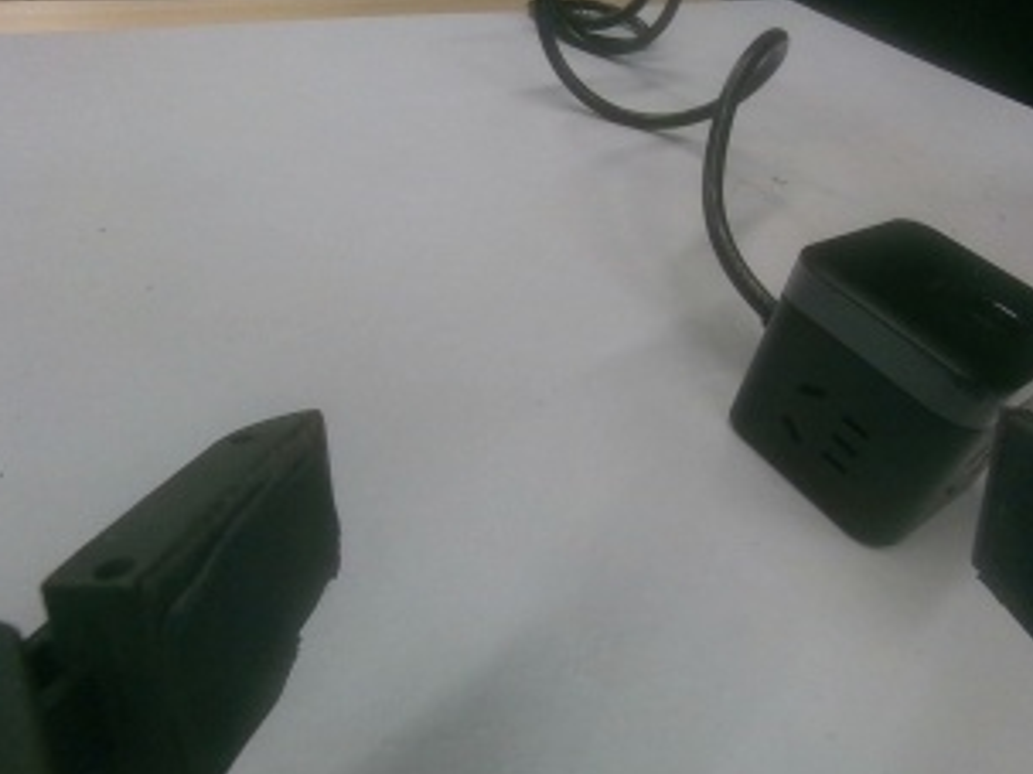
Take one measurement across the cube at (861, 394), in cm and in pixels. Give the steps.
Physical size ≈ 7.8 cm
Opposite edges: (789, 479), (980, 257)
Size in pixels = √((980 - 789)² + (479 - 257)²) = 293 px
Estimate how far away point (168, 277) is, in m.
0.213
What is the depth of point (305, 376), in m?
0.197
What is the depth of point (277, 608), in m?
0.074
